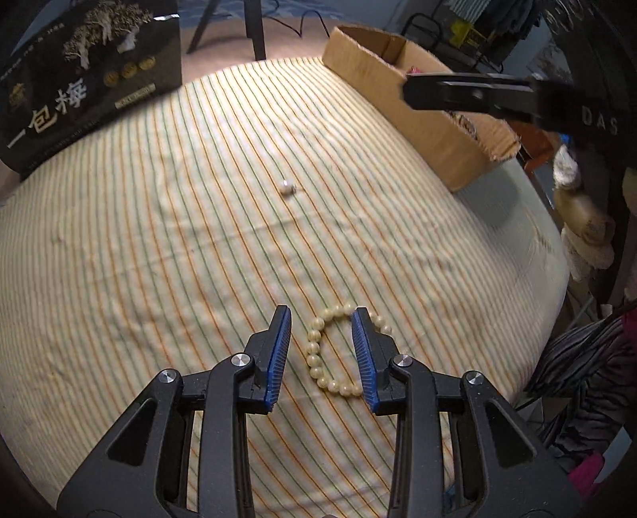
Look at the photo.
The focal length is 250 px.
From the camera's point of view, how much farther is the spot at pixel [497, 297] than the spot at pixel [482, 152]? Measure in cm. No need to be exact.
Answer:
3 centimeters
